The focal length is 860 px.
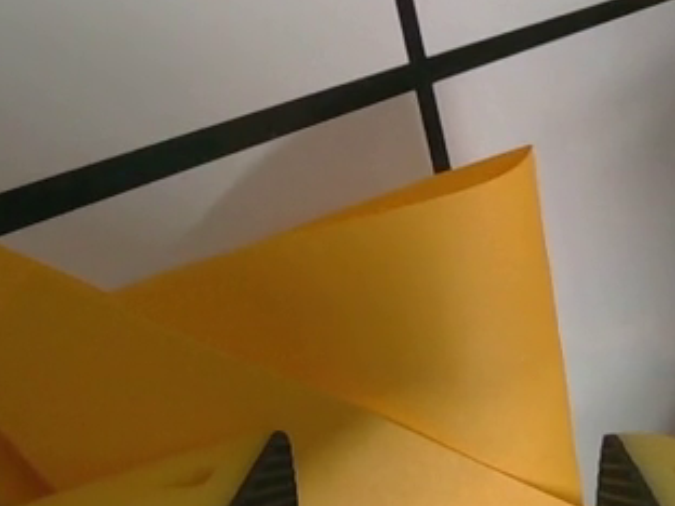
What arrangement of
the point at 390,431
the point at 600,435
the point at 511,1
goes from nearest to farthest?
the point at 390,431 → the point at 511,1 → the point at 600,435

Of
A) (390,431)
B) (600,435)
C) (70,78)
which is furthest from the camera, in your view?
(600,435)

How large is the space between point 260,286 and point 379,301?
0.017 meters

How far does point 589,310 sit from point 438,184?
0.054m

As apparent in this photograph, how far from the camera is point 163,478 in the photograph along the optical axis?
84 mm

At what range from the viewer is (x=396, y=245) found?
0.370 ft

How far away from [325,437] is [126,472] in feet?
0.085

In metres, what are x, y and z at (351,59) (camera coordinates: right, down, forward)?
(0.002, -0.026, 0.115)

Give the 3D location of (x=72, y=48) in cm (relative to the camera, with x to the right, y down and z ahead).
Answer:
(-2.7, -2.1, 9.0)

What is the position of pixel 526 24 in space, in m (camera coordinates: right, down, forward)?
(0.032, -0.039, 0.141)

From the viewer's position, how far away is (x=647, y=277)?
0.172 meters

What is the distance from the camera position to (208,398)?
3.93 inches

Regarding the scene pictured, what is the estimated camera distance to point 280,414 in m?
0.106

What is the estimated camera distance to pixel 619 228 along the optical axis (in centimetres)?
16.4

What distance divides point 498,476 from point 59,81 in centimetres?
8.4

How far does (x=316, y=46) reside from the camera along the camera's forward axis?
0.363 ft

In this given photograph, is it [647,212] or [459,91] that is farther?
[647,212]

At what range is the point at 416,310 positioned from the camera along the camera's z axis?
11.6 centimetres

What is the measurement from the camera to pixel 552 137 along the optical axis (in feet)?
0.484

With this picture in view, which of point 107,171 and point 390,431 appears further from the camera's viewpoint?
point 390,431

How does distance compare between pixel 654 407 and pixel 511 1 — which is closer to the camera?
pixel 511 1
